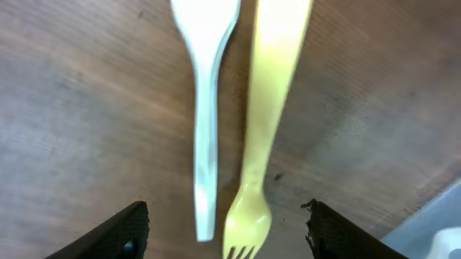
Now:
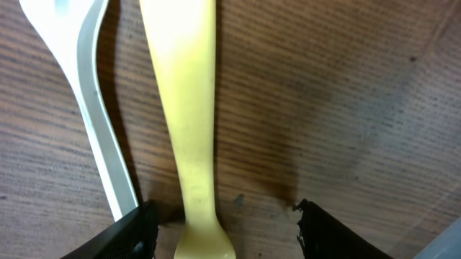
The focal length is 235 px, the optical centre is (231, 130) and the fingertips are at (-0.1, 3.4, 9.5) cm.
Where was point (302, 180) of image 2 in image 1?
[323, 171]
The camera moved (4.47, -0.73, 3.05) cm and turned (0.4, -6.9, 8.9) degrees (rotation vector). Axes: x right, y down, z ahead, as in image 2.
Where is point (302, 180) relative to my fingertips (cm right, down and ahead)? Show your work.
Match in image 1: (323, 171)
Lens distortion: small
With the camera's turn undone = (323, 171) rotated by (-0.4, 6.9, -8.9) degrees = (363, 157)
Parallax in x = 363 - 302 = 61 px
Pixels from centre = 363 - 231 = 132 px
Depth = (focal length × move right - pixels from centre × move ahead) / parallax = (235 × 4.47 - 132 × 3.05) / 61 = (1050.45 - 402.6) / 61 = 647.85 / 61 = 10.6 cm
Right of the camera = (x - centre x) × depth / focal length = (302 - 231) × 10.6 / 235 = 3.2 cm
Down from the camera = (y - centre y) × depth / focal length = (180 - 130) × 10.6 / 235 = 2.3 cm
From the fingertips = (right, down, depth) - fingertips = (3.2, 2.3, 10.6) - (-0.1, 3.4, 9.5) = (3.3, -1.1, 1.1) cm
Would the fingertips close on that exact spot? maybe
